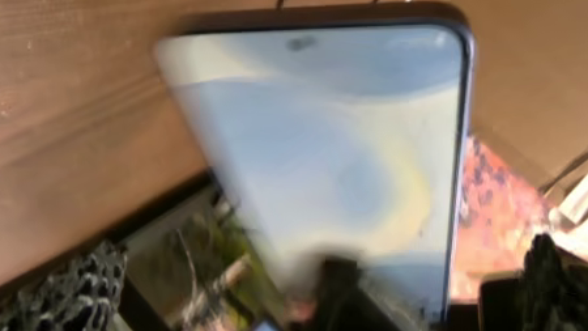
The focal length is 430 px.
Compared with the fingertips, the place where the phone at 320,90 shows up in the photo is higher.
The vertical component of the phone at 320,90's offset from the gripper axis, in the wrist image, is 2.7 cm up.
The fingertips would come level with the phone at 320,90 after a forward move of 3.4 cm.
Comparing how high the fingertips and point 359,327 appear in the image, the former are higher.
